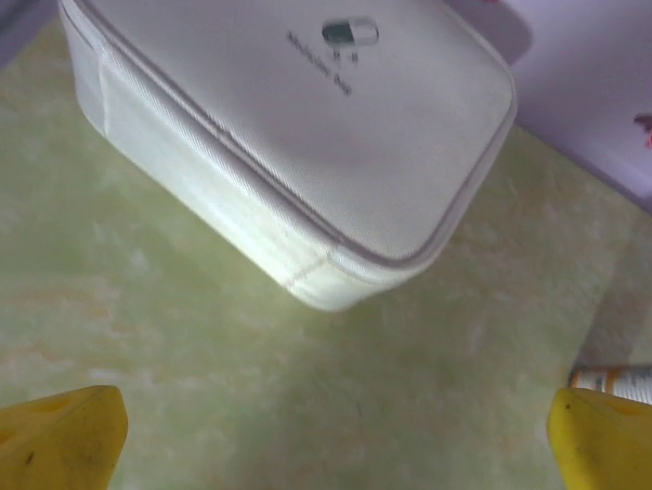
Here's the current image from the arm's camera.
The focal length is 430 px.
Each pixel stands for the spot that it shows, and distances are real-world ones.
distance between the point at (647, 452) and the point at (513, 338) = 33 cm.
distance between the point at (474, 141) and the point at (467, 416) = 21 cm.
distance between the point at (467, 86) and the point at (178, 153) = 20 cm.
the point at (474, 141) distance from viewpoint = 29 cm.
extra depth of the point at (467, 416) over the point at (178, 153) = 9 cm.
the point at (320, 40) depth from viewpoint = 26 cm.
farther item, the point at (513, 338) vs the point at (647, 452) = The point at (513, 338).
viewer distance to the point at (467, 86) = 30 cm.
